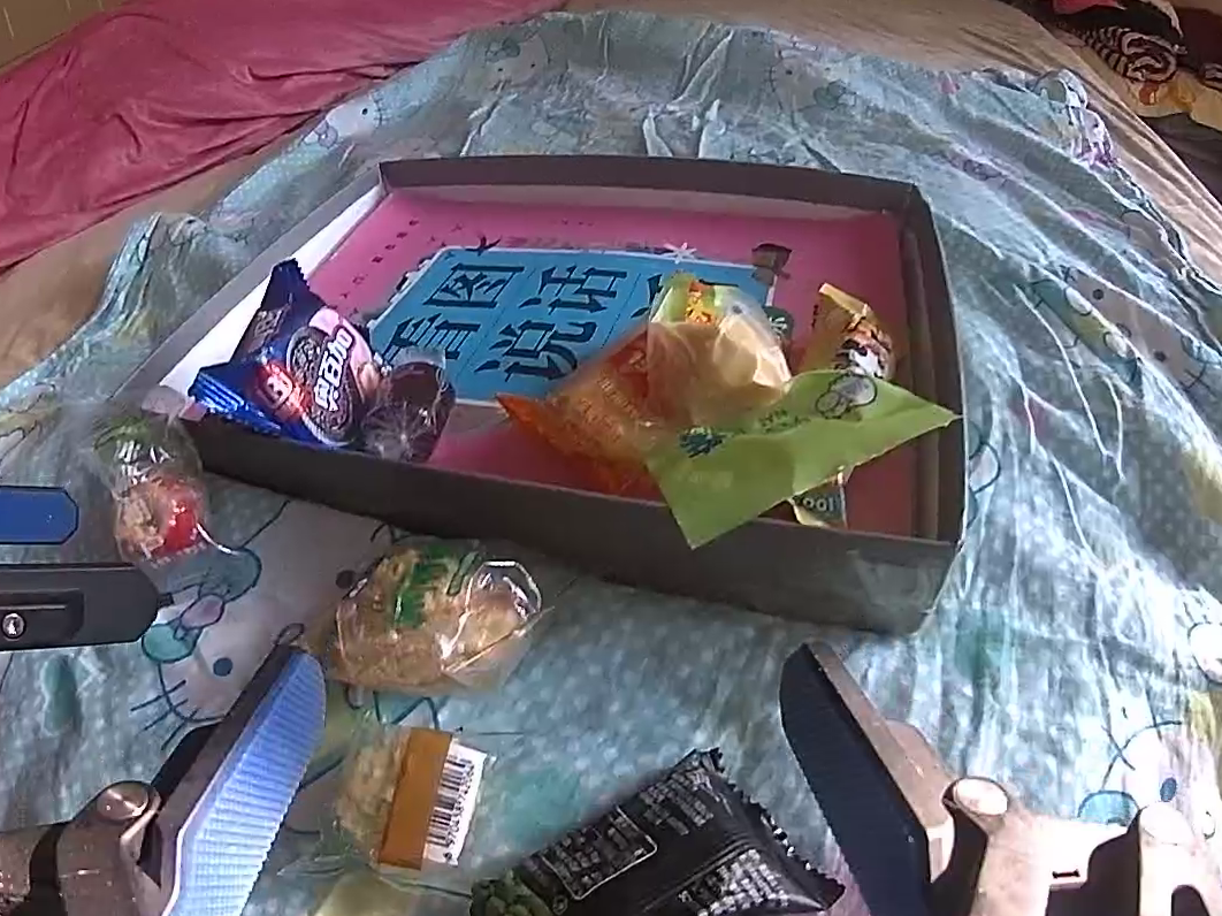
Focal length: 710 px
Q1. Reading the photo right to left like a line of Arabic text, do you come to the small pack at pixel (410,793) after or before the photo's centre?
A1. after

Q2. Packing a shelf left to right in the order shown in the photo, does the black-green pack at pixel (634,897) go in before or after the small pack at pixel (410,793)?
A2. after

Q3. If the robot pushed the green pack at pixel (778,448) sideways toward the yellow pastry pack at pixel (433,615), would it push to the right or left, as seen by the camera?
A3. left

